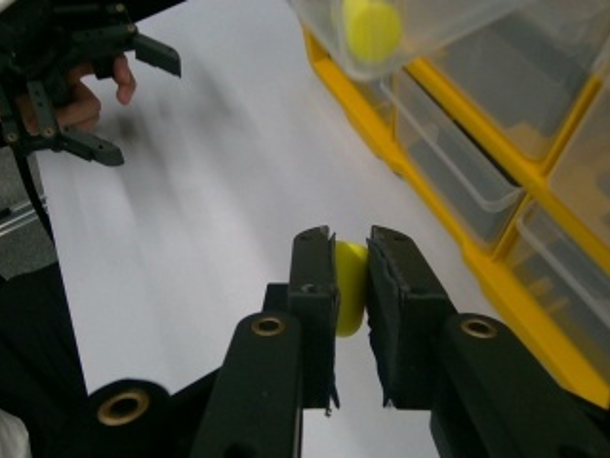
The z-distance from the camera to pixel column 298, row 317 is 7 cm.
The camera is separated from pixel column 264, row 207 by 35 cm.
Along the viewing axis, pixel column 44, row 92 lies beyond pixel column 372, row 296 by 21 cm.
Of pixel column 39, row 262 and pixel column 107, row 306, nearest the camera position is pixel column 107, row 306.
The z-distance from the camera to pixel column 269, row 142 is 38 cm.
